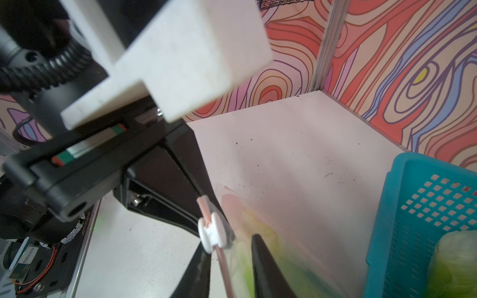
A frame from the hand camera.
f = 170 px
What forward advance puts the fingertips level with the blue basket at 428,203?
about 14.6 centimeters
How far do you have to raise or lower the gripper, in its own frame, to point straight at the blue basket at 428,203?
down: 10.7 centimeters
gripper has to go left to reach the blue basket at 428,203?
no
